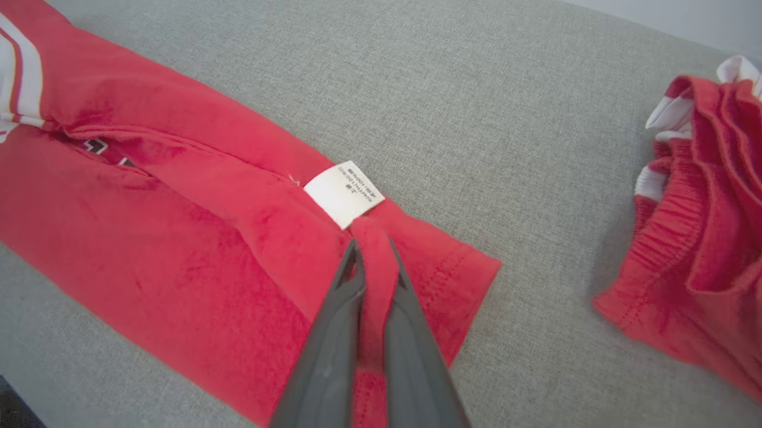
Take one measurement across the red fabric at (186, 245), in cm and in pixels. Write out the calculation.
Real size ≈ 13.1 cm
Edge pixels: (129, 339), (265, 118)
Apparent size = sqrt((265 - 129)^2 + (339 - 118)^2) = 259 px
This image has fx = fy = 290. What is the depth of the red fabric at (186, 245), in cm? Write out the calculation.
Depth = focal length * real size / apparent size = 290 * 13.1 / 259 = 14.7 cm
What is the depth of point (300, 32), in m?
0.220
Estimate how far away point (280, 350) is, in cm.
13.0
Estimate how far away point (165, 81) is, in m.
0.172
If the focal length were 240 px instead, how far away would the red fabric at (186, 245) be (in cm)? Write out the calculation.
Depth = focal length * real size / apparent size = 240 * 13.1 / 259 = 12.1 cm
